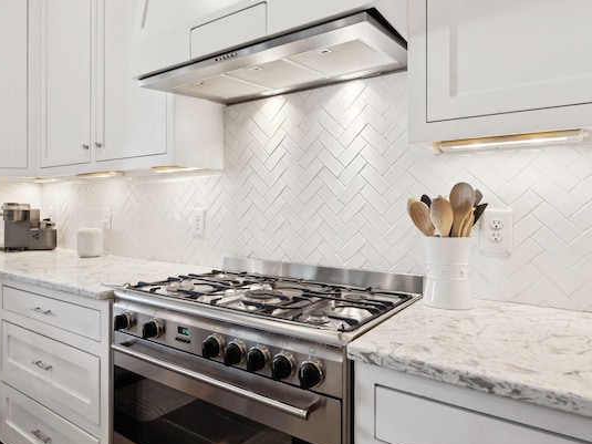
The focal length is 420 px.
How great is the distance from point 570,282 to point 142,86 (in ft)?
5.19

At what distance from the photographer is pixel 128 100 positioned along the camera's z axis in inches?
74.6

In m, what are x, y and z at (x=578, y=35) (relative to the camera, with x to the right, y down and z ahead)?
(0.62, -0.41, 0.96)

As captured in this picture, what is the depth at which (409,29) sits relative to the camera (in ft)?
3.78

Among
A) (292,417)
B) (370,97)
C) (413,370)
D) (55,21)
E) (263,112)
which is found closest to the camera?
(413,370)

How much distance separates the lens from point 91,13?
2.05 metres

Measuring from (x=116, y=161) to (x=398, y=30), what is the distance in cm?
139

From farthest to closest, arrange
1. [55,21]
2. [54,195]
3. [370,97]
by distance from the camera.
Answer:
[54,195] > [55,21] > [370,97]

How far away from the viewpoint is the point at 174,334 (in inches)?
50.8

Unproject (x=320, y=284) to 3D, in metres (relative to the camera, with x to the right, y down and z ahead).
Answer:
(0.09, 0.23, 1.60)

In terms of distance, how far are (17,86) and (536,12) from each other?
8.68 feet

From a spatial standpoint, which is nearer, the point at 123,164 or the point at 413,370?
the point at 413,370

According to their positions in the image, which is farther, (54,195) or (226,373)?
(54,195)

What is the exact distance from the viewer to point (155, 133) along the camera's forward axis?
70.3 inches

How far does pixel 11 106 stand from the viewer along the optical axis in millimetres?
2410

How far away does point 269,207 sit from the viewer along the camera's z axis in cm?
183

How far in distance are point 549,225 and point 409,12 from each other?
0.73 m

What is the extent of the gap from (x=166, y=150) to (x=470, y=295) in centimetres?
127

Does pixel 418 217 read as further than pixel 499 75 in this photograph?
Yes

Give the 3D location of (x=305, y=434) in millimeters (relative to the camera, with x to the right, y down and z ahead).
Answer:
(22, 503, 1006)

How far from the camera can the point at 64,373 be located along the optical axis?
64.3 inches

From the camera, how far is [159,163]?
1772 mm

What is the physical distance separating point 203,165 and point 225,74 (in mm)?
503
